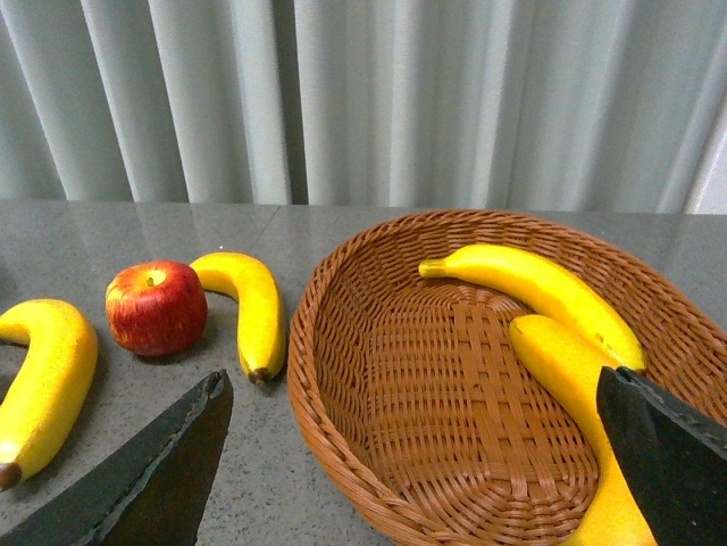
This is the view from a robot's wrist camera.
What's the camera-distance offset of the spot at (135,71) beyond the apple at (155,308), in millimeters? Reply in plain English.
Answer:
By about 253 millimetres.
